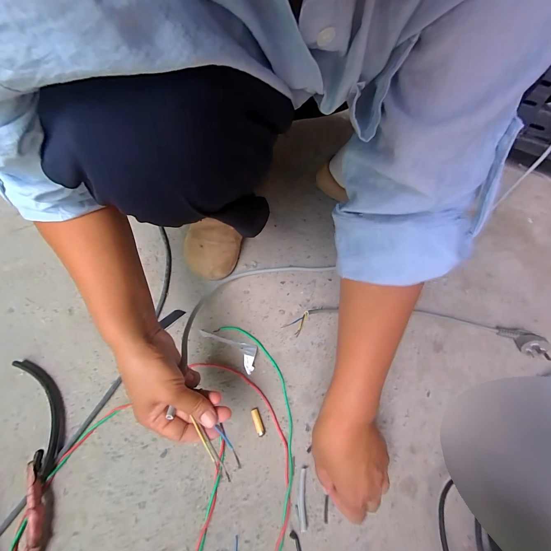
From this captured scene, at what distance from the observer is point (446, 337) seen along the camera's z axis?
43.7 centimetres

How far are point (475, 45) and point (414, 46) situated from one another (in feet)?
0.11

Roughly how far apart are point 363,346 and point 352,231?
109 millimetres

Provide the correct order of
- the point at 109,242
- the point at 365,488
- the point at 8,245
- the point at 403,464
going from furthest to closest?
the point at 8,245, the point at 403,464, the point at 109,242, the point at 365,488

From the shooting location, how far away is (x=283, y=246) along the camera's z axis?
0.52 m

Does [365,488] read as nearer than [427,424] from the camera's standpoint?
Yes

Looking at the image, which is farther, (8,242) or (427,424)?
(8,242)

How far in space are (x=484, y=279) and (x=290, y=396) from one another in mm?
411

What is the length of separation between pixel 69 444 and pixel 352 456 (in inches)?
13.81

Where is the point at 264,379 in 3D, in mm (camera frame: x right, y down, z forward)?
(-16, 154, 394)

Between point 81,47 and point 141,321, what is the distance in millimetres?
236

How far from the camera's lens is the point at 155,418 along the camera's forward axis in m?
0.27

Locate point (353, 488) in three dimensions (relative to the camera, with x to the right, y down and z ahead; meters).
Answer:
(0.075, 0.204, 0.255)

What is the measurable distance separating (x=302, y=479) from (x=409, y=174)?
36.3 centimetres

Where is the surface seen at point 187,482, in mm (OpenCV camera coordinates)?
(-108, 255, 330)

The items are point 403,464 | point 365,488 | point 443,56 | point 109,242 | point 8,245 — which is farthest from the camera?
point 8,245

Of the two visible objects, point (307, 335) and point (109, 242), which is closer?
point (109, 242)

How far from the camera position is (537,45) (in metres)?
0.13

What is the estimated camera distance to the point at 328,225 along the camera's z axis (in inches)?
21.92

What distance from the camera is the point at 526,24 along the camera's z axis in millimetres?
128

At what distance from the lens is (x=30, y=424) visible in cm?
35.0

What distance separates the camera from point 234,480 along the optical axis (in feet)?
1.09

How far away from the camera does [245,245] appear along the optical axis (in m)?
0.52
